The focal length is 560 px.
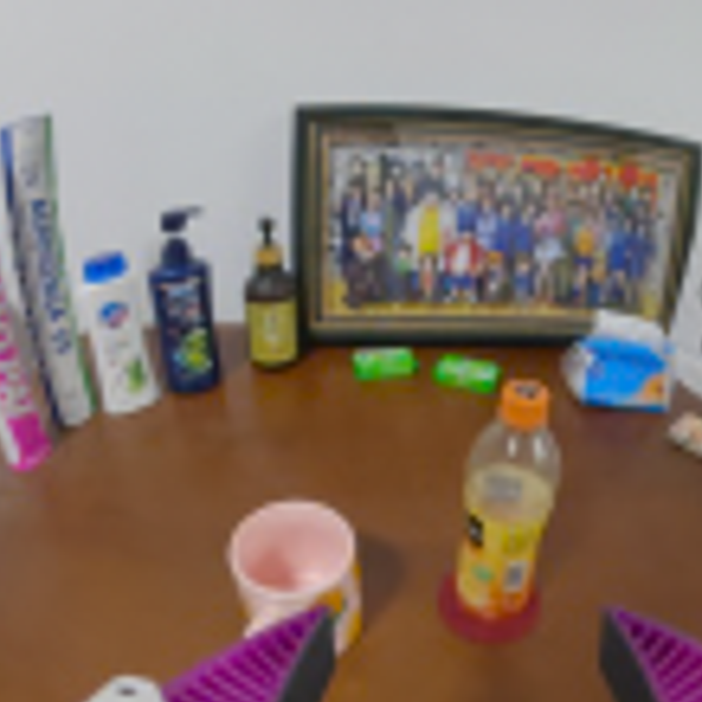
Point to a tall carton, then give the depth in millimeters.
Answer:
(35, 273), 593 millimeters

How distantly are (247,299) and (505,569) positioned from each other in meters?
0.51

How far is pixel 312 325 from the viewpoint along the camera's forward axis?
848 millimetres

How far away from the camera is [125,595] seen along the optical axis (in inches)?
18.22

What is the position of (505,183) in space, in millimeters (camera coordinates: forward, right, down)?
(778, 216, -249)

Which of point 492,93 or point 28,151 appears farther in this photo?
point 492,93

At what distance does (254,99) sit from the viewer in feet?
2.58

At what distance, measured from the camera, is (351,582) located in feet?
1.25

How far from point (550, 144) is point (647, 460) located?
47.4 cm

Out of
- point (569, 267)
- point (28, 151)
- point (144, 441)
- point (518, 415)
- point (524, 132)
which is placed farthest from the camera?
point (569, 267)

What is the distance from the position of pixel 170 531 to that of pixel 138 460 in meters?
0.14

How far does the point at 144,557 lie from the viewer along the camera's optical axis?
1.660ft

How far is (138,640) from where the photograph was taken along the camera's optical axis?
41.8 cm

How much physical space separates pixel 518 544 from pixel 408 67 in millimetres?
685

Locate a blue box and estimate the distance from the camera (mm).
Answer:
(621, 363), 689 mm

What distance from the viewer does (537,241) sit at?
0.80m

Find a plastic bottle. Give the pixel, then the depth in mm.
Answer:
(512, 505), 346 mm

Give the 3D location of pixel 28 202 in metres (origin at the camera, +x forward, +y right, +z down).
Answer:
(0.557, -0.386, -0.176)

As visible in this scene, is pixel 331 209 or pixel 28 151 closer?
pixel 28 151

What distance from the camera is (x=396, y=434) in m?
0.67

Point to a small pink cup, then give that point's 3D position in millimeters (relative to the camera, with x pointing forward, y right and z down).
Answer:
[293,563], at (453, -55, 177)

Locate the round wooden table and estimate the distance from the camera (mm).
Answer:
[138,653], 406 mm
